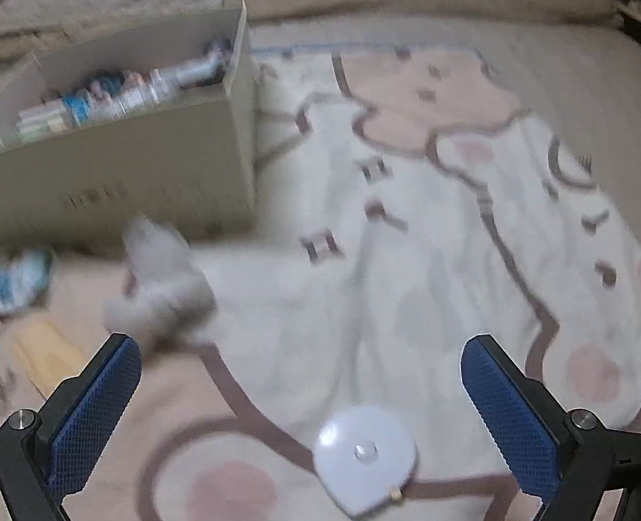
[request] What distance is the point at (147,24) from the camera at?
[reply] Its depth is about 36.5 centimeters.
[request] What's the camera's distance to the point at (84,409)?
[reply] The point at (84,409) sits about 7.1 centimeters away.
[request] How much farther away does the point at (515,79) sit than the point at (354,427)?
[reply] My estimate is 29.7 centimeters.
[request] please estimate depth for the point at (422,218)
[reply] Roughly 28.6 centimeters from the viewpoint.
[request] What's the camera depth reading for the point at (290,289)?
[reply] Close to 24.9 centimeters.
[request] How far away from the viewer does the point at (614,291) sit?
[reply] Somewhere near 22.5 centimeters.
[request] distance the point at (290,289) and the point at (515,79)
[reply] Somewhere around 49.4 centimeters.
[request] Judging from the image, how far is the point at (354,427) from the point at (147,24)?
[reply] Roughly 47.4 centimeters.
